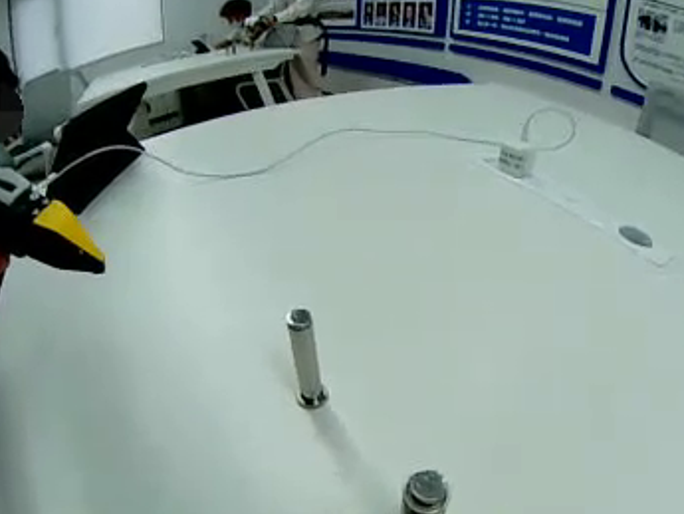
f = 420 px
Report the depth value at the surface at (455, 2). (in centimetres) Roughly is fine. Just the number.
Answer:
245
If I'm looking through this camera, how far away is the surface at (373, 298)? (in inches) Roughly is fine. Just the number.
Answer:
11
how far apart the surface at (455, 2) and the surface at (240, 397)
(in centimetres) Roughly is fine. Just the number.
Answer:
301
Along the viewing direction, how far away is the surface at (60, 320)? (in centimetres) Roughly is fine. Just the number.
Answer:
29
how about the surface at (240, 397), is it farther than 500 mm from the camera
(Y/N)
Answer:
N
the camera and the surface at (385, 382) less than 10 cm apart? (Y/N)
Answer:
N
